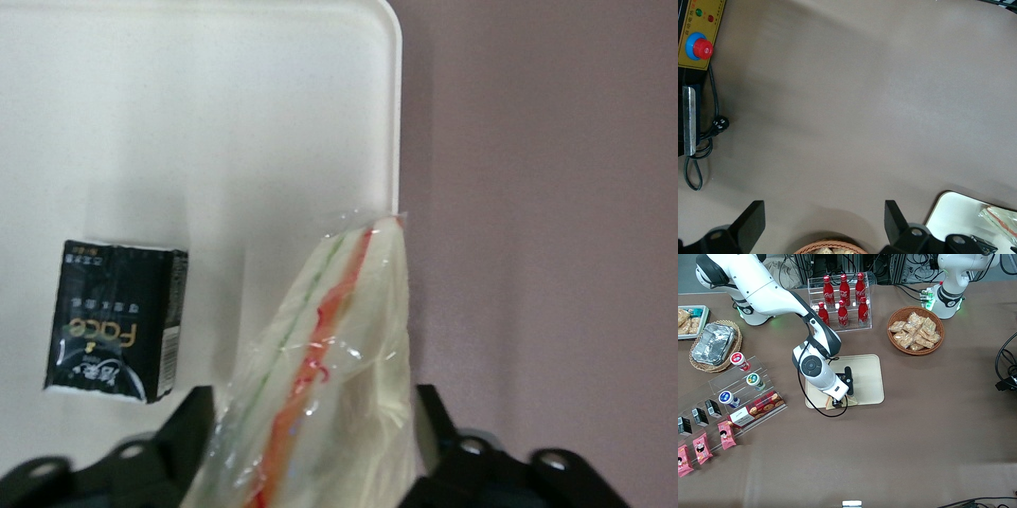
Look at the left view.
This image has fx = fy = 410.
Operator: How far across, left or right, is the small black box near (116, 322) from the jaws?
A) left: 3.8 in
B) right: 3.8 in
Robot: A
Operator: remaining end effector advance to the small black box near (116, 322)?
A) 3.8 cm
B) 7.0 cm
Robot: A
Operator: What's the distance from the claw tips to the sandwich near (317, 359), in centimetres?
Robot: 1.4 cm.
